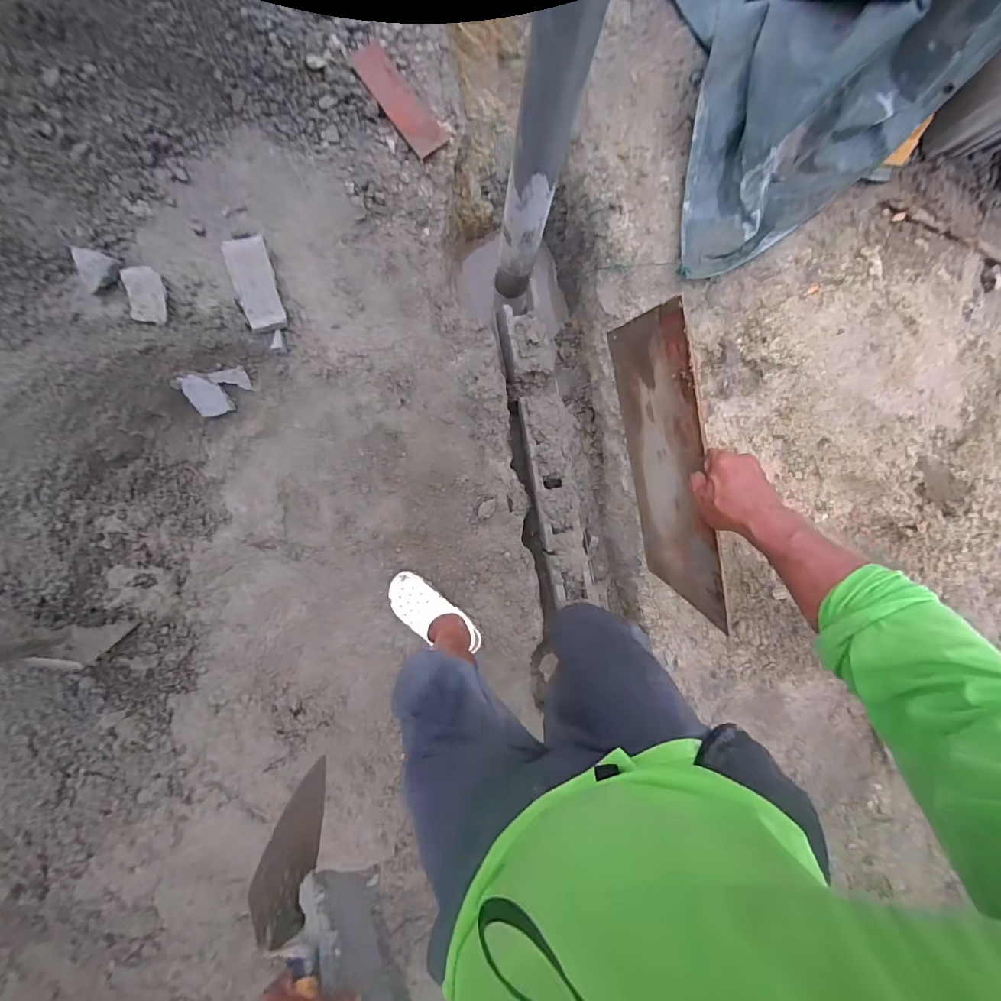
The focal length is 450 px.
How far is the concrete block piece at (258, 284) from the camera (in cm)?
101.6
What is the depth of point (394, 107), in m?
1.02
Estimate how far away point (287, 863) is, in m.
0.51
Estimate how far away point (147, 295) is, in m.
0.99
